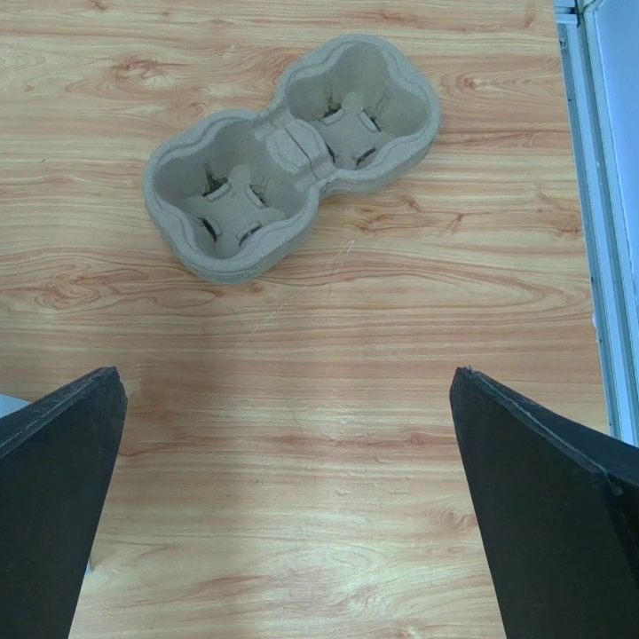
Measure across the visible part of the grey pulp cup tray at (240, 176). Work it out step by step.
Actual size ≈ 21.6 cm
Edge pixels: (167, 240), (414, 67)
Size in the image = sqrt((414 - 167)^2 + (240 - 67)^2) = 302 px
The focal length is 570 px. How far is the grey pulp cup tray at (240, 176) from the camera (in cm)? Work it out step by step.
Distance = focal length * actual size / size in the image = 570 * 21.6 / 302 = 40.8 cm
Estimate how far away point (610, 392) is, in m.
0.47
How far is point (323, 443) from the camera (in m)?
0.41
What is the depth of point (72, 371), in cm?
40.8
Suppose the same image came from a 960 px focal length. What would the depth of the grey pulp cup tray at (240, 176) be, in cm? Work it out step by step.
Distance = focal length * actual size / size in the image = 960 * 21.6 / 302 = 68.7 cm
